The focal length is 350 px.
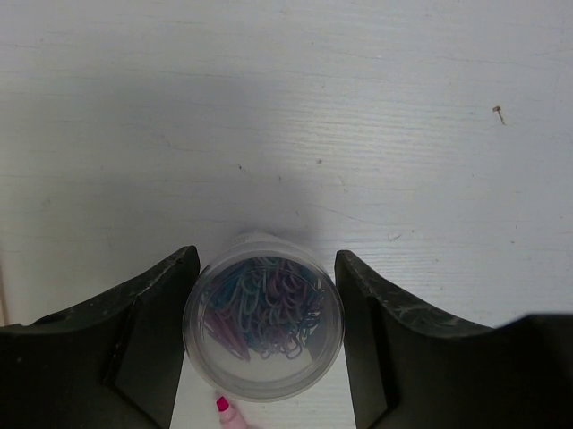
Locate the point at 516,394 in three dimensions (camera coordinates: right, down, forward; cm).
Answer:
(2.9, 2.1, 4.2)

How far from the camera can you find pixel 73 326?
2.65 inches

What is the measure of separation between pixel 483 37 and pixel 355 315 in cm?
13.9

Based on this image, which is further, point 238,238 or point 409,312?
point 238,238

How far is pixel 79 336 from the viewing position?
0.209ft

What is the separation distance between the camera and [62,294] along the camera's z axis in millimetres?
171

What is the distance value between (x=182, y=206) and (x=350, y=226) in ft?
0.268

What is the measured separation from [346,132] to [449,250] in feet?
0.266

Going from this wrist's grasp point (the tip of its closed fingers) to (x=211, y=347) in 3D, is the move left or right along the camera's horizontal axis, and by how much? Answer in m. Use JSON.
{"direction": "left", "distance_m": 0.019}

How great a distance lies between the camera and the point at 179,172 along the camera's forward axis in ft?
0.532

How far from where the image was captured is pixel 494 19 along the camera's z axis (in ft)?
0.511

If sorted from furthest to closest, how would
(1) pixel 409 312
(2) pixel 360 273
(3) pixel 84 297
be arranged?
1. (3) pixel 84 297
2. (2) pixel 360 273
3. (1) pixel 409 312

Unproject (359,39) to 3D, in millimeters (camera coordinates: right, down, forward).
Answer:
(35, -79, 154)

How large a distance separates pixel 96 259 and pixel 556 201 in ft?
0.759

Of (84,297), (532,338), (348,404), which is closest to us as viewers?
(532,338)

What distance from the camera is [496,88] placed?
16.2 centimetres

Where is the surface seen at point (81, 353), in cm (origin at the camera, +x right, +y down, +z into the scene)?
(-3.7, 2.5, 6.4)

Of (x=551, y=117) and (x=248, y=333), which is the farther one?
(x=551, y=117)

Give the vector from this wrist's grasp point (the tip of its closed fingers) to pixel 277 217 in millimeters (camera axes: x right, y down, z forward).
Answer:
(4, -17, 20)

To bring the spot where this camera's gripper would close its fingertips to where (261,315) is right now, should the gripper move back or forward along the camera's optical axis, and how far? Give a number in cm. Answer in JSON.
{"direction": "back", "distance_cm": 2.3}

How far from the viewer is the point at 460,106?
16.3 cm

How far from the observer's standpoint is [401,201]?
0.563 feet

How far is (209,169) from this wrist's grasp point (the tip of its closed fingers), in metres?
0.050

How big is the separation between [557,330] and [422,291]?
157mm

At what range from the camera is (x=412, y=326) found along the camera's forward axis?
69mm

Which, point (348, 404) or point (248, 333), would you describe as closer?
point (248, 333)

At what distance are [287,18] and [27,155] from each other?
131mm
